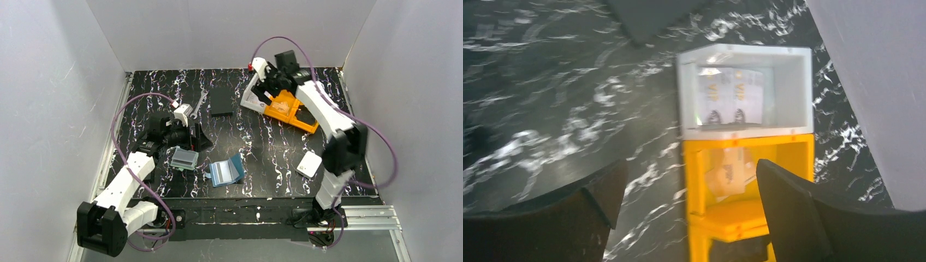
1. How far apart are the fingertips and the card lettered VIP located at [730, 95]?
Roughly 24.7 cm.
